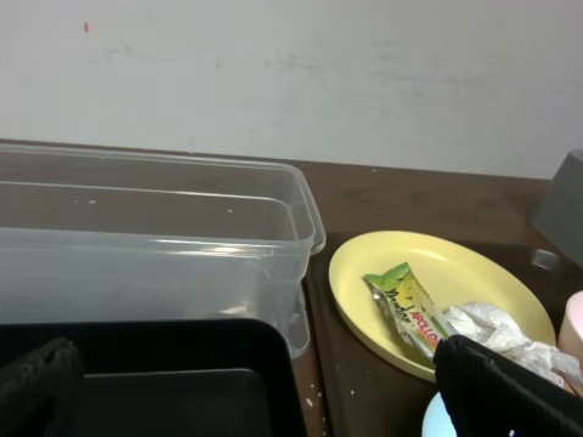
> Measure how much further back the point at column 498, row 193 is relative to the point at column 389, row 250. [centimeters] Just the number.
19.0
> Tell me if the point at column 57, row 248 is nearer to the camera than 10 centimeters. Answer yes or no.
No
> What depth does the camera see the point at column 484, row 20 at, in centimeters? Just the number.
53.3
